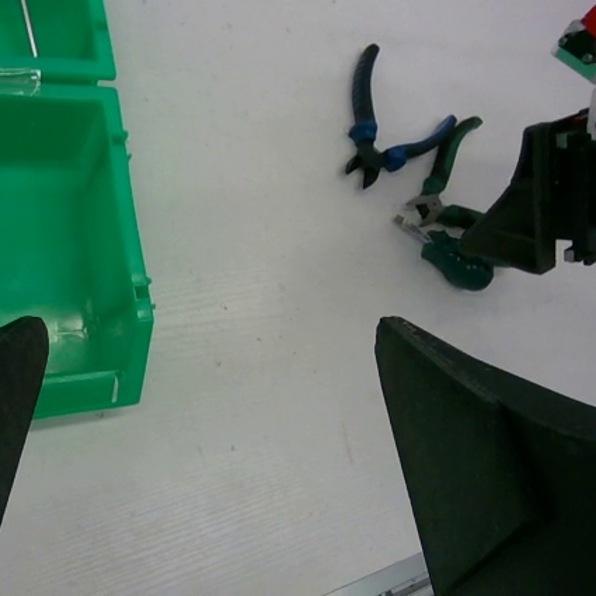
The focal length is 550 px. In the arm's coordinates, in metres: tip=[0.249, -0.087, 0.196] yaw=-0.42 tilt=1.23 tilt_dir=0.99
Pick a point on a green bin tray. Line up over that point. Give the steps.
Green bin tray: pixel (10, 223)
Going straight down, the gripper lands at: (100, 384)
Gap right in the picture ~ -0.055 m
Gap up in the picture ~ 0.101 m
Picture right, in the arm's axes = (cos(yaw), sin(yaw)) = (cos(-0.42), sin(-0.42)) = (0.913, -0.408)
Picture up, in the arm's axes = (-sin(yaw), cos(yaw)) = (0.408, 0.913)
Move = gap right * picture right + gap up * picture up = -0.055 * (0.913, -0.408) + 0.101 * (0.408, 0.913) = (-0.009, 0.115) m
New position = tip + move = (0.249, -0.087) + (-0.009, 0.115) = (0.240, 0.028) m
Length of the move = sqrt((-0.009)**2 + 0.115**2) = 0.115 m
Already lined up (within 0.02 m)? 0.115 >= 0.02, so no
